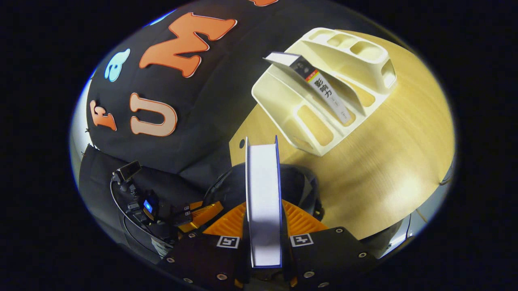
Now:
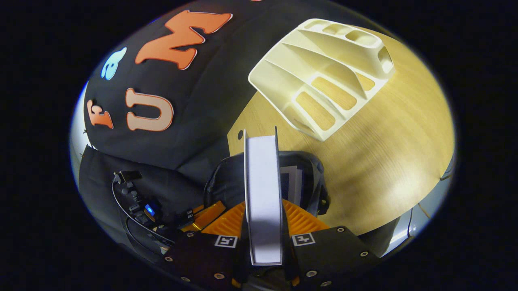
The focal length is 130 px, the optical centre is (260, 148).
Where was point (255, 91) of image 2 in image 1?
[256, 104]
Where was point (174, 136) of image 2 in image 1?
[177, 142]
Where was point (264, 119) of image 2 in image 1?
[264, 130]
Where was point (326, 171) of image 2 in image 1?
[322, 184]
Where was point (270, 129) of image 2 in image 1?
[271, 139]
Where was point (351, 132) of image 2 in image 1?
[348, 148]
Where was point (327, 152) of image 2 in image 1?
[323, 166]
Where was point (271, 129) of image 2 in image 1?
[271, 139]
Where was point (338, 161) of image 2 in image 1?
[334, 175]
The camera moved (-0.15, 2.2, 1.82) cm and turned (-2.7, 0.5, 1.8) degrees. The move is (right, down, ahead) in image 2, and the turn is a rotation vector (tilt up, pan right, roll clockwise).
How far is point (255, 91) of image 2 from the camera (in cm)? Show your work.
Same point in image 1: (256, 104)
Lens distortion: too large to triangulate
Depth by eye ≈ 62.4 cm
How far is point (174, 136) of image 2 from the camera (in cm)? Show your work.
Same point in image 1: (177, 142)
Lens distortion: too large to triangulate
Depth by eye ≈ 65.8 cm
